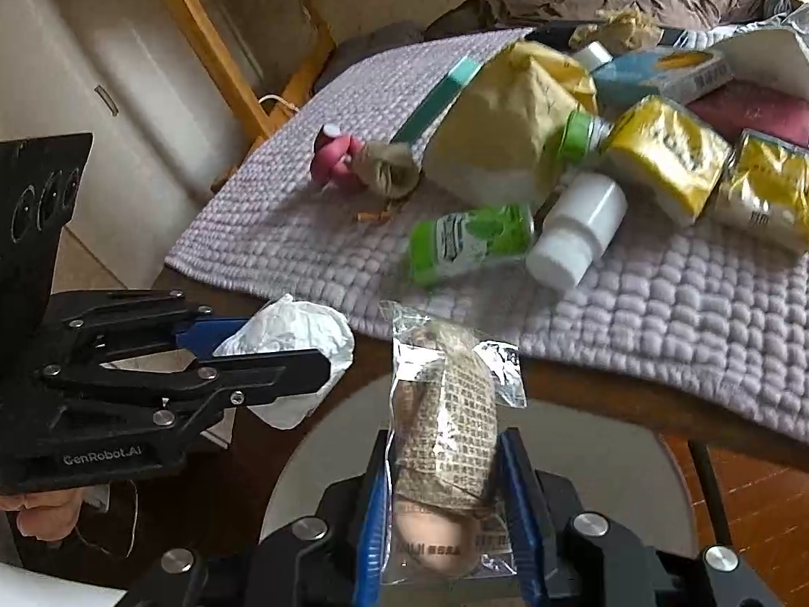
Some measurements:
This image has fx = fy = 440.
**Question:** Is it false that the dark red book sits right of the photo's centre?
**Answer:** no

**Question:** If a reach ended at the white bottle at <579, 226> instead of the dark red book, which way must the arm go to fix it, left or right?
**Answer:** right

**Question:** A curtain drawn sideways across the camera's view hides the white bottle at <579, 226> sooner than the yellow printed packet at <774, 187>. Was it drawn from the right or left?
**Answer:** left

